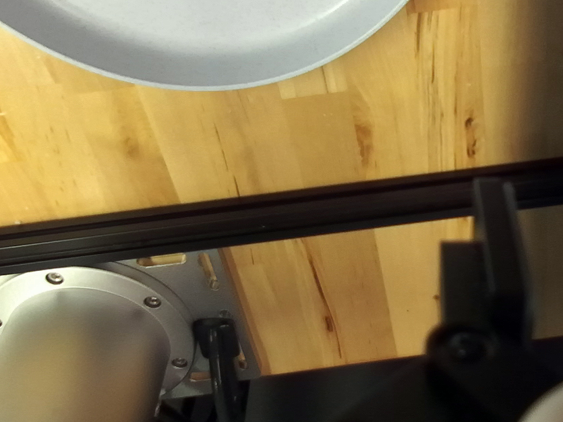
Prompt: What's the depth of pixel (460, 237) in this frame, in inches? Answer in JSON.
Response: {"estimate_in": 16.9}

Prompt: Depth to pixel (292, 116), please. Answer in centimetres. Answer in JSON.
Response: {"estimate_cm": 38.8}

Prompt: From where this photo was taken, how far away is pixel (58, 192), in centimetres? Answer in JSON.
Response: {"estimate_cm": 42.9}

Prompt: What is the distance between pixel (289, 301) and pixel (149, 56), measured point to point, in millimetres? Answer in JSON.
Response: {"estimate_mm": 183}

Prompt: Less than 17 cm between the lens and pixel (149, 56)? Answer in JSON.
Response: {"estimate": false}

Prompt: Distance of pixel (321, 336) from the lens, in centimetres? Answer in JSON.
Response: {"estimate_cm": 48.9}

